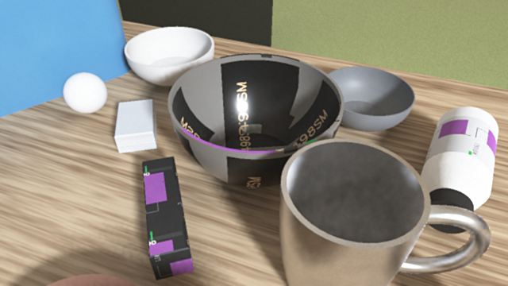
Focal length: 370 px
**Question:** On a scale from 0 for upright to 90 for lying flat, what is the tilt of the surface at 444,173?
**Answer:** approximately 49°

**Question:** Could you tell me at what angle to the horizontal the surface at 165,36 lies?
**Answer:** approximately 81°

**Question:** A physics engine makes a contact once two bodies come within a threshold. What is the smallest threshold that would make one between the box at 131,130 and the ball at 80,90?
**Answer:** approximately 0.019 metres

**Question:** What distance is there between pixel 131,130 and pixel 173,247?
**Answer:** approximately 0.134 metres

